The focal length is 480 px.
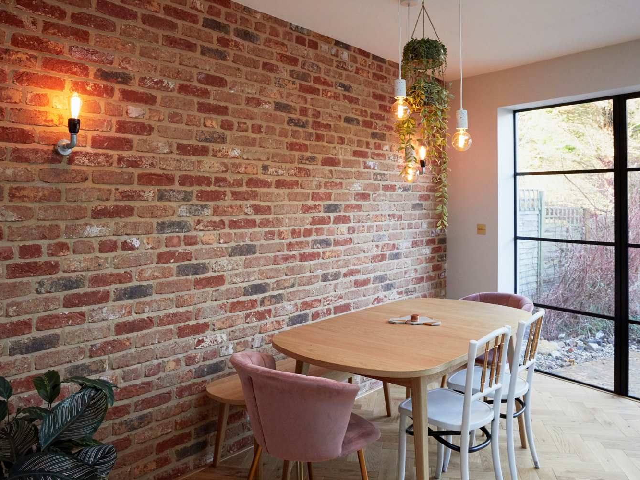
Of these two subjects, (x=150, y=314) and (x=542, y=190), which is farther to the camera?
(x=542, y=190)

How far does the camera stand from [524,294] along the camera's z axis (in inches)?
172

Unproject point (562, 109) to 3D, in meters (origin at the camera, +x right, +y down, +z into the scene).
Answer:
(2.05, -1.10, 4.04)

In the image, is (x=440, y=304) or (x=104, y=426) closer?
(x=104, y=426)

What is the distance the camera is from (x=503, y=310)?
2.96 m

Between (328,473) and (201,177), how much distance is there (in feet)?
5.86

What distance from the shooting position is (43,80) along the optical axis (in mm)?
2122

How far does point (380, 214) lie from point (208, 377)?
189cm

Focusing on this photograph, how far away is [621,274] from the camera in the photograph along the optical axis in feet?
12.2

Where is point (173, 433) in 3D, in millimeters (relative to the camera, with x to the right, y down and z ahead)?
(-790, 1040, 2621)

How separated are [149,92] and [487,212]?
3.08m

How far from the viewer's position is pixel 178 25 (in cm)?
258

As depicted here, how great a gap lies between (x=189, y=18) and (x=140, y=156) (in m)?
0.82

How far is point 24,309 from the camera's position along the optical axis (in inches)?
81.8

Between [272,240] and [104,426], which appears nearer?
[104,426]

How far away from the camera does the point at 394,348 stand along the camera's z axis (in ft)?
7.36

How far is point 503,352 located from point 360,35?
233cm

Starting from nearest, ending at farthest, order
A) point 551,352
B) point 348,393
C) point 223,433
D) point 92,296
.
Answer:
point 348,393 < point 92,296 < point 223,433 < point 551,352

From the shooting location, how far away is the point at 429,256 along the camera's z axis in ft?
14.7

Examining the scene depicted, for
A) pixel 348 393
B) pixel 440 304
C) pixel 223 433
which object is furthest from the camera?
pixel 440 304

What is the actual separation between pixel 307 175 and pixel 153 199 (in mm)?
1147

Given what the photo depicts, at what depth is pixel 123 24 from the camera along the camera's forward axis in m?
2.37

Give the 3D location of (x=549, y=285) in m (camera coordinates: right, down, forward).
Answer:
(2.00, 0.40, 4.21)
